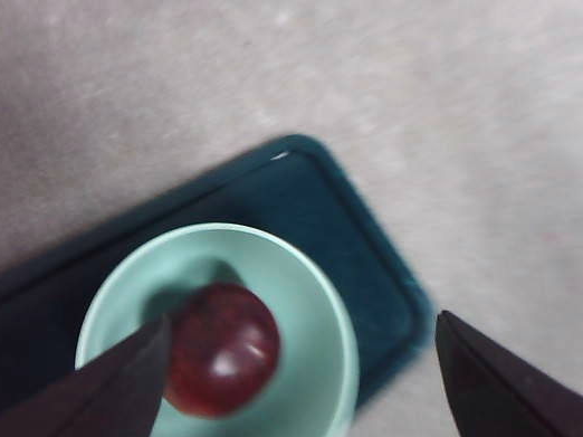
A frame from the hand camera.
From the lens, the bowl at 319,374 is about 0.255 m away.
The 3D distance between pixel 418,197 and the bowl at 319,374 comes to 0.161 m.
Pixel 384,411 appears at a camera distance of 0.301 m.
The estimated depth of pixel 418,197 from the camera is 0.361 m.
